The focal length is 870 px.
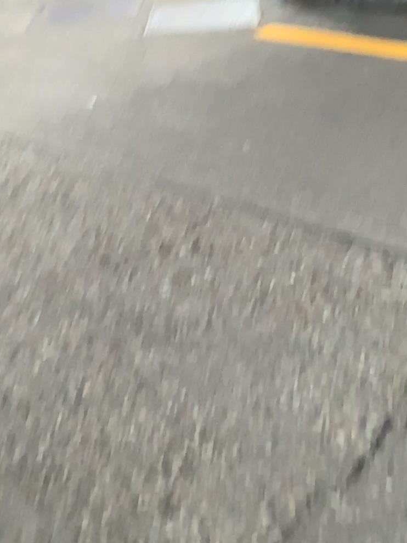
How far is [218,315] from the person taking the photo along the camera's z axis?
265cm

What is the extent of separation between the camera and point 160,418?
7.52 ft

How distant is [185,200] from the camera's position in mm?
3320

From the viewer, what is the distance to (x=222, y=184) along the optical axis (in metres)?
3.41

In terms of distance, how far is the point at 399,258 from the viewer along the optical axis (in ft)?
9.16

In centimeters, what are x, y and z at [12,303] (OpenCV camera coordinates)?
(-62, 10, 283)

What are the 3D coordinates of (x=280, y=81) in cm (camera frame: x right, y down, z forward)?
(39, -96, 435)

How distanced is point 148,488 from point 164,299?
0.77 metres

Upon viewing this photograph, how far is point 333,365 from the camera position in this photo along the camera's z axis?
2386 millimetres

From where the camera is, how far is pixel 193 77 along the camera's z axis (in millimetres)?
4538

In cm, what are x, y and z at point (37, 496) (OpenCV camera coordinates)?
(-39, 53, 212)

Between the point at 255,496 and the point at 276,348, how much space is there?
0.54 meters

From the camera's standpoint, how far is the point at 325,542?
6.25 ft

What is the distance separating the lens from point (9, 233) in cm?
325
